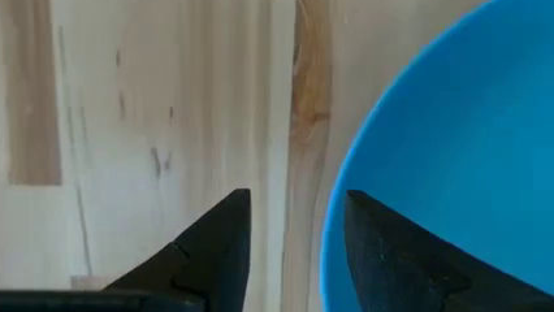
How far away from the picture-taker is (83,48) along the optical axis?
0.151m

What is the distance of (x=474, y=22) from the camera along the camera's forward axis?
0.439ft

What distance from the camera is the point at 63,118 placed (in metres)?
0.157

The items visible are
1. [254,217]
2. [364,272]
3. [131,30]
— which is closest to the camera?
[364,272]

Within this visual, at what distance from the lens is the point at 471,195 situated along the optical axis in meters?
0.174

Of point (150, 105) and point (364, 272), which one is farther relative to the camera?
point (150, 105)

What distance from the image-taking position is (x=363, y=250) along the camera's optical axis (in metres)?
0.092

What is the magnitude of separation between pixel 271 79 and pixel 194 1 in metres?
0.040

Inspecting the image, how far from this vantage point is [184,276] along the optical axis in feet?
0.206

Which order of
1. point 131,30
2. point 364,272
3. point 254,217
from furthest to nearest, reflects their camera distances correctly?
point 254,217, point 131,30, point 364,272

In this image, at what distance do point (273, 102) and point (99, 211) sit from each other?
0.271ft

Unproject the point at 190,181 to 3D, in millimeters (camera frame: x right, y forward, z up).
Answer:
(-34, 167, -10)

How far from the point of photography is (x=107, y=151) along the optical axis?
16.2cm

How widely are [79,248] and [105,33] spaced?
3.46 inches

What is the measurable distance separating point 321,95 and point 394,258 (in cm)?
9.3

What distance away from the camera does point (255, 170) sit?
0.168 metres

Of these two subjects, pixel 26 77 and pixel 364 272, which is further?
pixel 26 77

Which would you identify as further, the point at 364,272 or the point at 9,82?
the point at 9,82

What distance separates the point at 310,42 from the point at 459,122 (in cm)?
6.5

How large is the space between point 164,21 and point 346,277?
112 mm

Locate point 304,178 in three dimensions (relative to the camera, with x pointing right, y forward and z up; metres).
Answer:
(0.011, 0.170, -0.009)

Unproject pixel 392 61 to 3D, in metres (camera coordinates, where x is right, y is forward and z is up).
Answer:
(0.044, 0.159, 0.036)

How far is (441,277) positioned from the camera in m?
0.065
